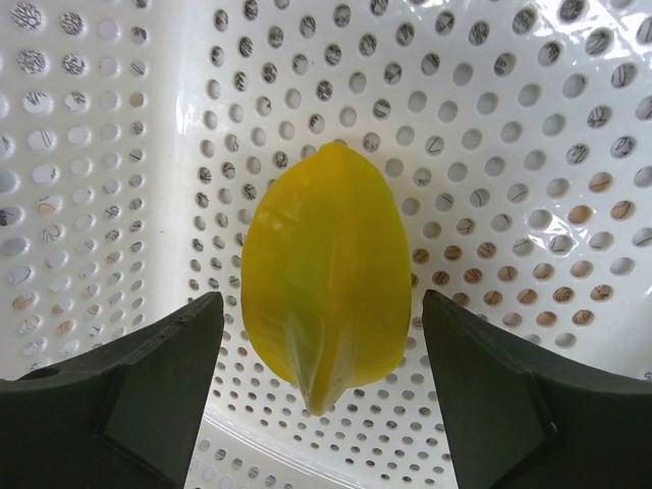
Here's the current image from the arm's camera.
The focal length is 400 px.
(1) Where does the yellow fruit sit laterally compared with the fingertips?
Solution: Right 0.2 centimeters
(2) How far do I need to slide sideways to line up with the white basket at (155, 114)?
Solution: Left 6.6 centimeters
(3) From the fingertips, how far forward (along the gripper axis) is the white basket?
Solution: 6.0 centimeters
(4) How far into the scene is the yellow fruit, counting from the camera?
Solution: 11.4 centimeters
